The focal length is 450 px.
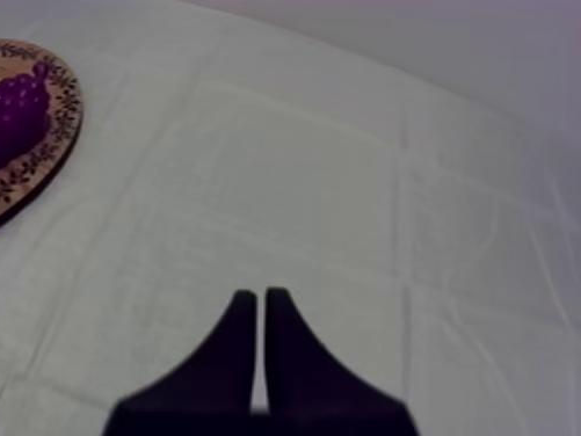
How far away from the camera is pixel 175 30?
1.705ft

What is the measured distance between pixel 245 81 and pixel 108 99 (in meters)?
0.152

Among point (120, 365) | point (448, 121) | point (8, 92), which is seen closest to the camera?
point (120, 365)

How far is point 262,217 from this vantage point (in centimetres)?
35.6

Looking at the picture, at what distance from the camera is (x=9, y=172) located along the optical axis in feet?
1.012

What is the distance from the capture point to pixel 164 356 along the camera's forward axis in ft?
0.844

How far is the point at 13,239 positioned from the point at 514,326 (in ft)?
1.337

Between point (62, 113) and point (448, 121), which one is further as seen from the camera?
point (448, 121)

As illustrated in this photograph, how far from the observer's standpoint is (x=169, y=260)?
306 mm

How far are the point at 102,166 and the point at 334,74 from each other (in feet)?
1.034

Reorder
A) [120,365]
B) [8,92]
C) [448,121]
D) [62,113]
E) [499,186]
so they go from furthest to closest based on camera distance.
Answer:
1. [448,121]
2. [499,186]
3. [62,113]
4. [8,92]
5. [120,365]

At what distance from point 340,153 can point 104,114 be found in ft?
0.755

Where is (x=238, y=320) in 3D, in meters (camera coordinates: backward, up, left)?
(-0.095, -0.022, 0.011)

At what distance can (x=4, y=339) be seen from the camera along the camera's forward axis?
23.2 cm

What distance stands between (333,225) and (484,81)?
392 mm

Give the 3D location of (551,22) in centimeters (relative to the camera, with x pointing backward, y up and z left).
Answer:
(-52.3, 27.9, -37.5)

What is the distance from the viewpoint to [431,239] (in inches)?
15.43

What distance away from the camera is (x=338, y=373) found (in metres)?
0.073

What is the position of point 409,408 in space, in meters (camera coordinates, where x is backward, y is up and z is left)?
(-0.275, -0.127, -0.080)

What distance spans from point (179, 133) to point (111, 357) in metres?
0.219

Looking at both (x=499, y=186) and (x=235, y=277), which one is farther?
(x=499, y=186)

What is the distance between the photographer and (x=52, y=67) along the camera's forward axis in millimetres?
404

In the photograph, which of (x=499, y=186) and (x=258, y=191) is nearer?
(x=258, y=191)
